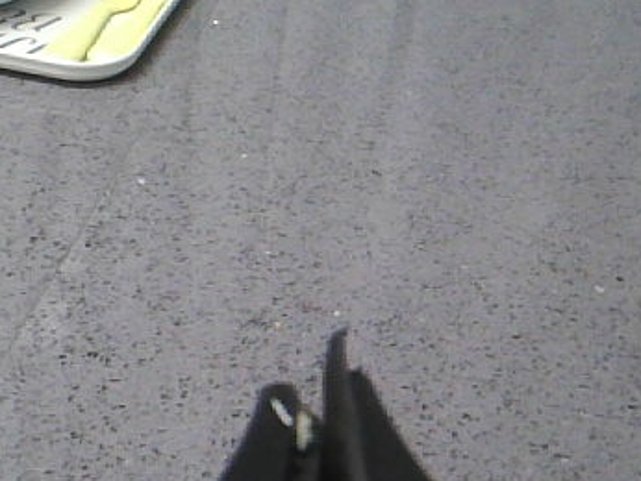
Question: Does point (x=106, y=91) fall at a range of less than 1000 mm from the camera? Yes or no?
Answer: Yes

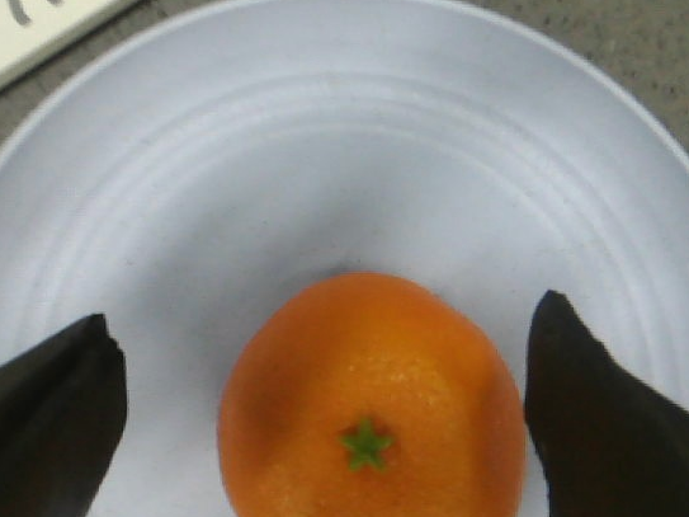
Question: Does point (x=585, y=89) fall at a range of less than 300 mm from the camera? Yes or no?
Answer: Yes

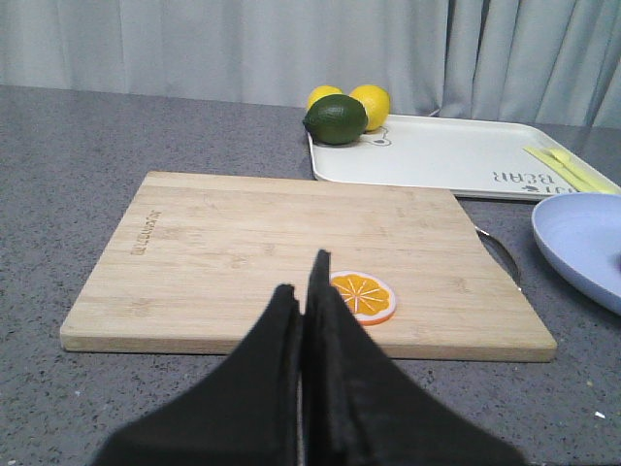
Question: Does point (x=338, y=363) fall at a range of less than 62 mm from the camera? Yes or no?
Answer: No

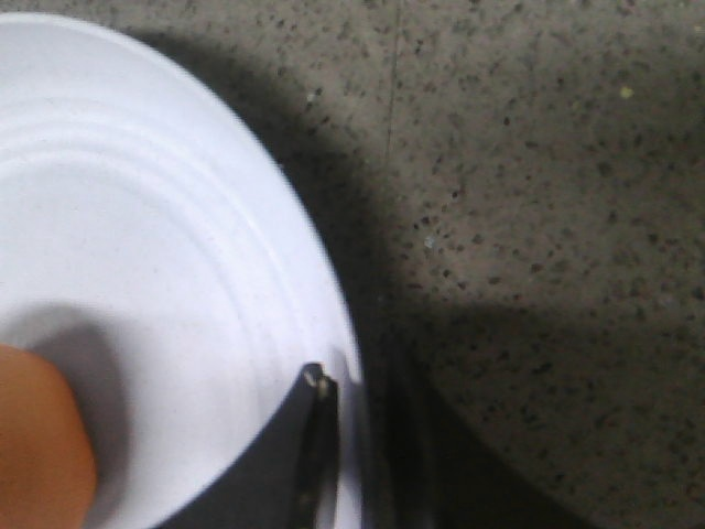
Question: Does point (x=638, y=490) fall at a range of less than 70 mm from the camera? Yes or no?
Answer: No

